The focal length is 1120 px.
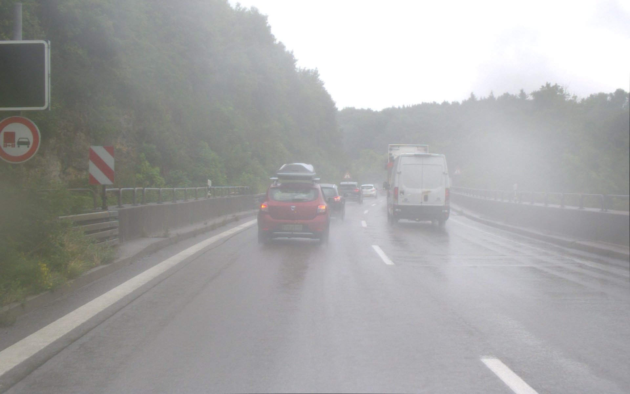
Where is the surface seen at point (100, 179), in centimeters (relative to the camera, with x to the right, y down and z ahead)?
(-417, -26, 2206)

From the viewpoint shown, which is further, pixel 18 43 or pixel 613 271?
pixel 613 271

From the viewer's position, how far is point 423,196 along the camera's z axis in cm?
3800

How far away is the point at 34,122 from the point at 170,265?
3.64m

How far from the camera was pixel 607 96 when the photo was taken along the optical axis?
19.9 meters

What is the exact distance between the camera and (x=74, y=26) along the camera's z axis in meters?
17.7

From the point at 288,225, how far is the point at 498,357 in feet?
52.9

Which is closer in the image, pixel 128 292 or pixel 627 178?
pixel 128 292

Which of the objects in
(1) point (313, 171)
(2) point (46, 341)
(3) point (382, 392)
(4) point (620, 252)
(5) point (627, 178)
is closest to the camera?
(3) point (382, 392)

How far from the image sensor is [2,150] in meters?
17.8

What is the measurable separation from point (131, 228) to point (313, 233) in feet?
27.8

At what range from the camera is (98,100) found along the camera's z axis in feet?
58.7

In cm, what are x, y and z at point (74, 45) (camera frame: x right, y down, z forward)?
(-375, -230, 1769)

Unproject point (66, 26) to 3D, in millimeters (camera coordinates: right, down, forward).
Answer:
(-3875, -2612, 17705)

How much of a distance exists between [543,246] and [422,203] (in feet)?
58.4

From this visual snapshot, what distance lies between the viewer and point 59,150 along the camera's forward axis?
1779 centimetres

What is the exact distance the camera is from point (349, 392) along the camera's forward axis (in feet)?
26.8

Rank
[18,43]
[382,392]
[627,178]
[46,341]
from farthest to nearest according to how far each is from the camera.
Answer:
1. [627,178]
2. [18,43]
3. [46,341]
4. [382,392]

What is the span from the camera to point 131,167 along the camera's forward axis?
22.0 metres

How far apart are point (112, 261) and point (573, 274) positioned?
26.5 feet

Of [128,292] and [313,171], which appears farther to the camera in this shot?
[313,171]

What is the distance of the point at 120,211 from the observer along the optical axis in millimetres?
17959

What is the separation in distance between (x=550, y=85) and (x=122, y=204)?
310 inches
